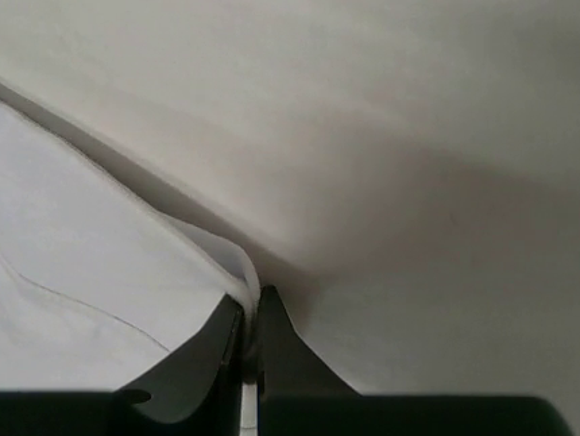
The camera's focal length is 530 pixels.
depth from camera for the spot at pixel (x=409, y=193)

110 mm.

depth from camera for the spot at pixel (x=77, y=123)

144 mm.

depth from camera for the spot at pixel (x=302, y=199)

123 mm.

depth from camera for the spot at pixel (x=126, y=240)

160 mm.

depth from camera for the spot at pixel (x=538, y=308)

111 mm.

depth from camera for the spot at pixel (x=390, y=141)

105 mm.

